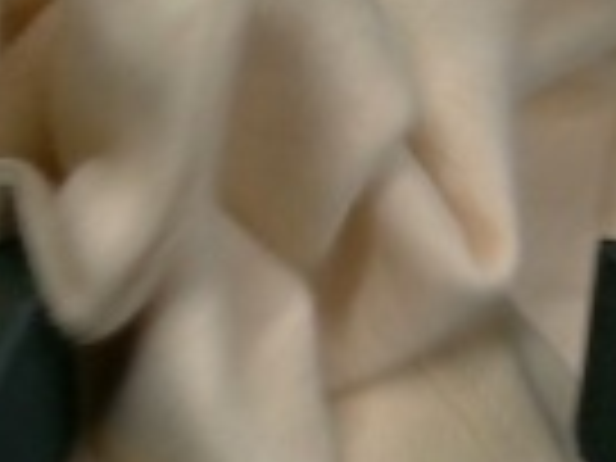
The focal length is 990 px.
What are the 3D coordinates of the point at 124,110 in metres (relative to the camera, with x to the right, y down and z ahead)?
(-0.017, -0.011, 0.092)

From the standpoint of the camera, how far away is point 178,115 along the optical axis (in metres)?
0.091

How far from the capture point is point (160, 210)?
92mm

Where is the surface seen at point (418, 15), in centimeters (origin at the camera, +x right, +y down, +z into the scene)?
(1.3, -2.6, 12.2)

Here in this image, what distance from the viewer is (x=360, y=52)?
0.104m

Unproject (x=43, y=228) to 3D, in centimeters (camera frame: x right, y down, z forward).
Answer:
(-2.5, 0.0, 9.2)

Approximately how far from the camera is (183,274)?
0.095m

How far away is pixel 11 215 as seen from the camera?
101 millimetres

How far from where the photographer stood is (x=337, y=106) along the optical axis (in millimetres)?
104

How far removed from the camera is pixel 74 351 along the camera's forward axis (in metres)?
0.097

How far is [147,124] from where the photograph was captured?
91mm

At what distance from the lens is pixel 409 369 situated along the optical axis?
0.127 meters
